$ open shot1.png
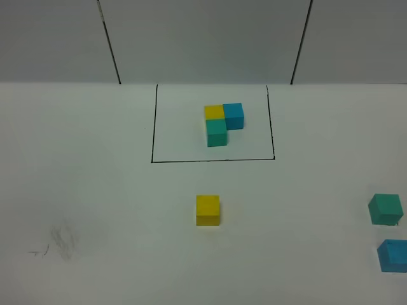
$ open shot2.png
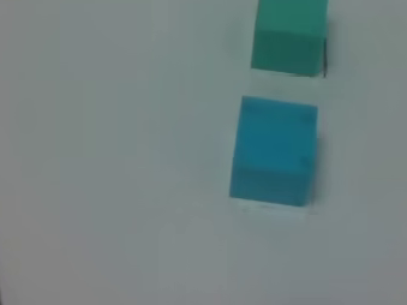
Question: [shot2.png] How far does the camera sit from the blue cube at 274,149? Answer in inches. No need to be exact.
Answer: ~14 inches

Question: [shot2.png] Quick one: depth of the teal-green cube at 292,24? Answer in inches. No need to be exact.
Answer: ~16 inches

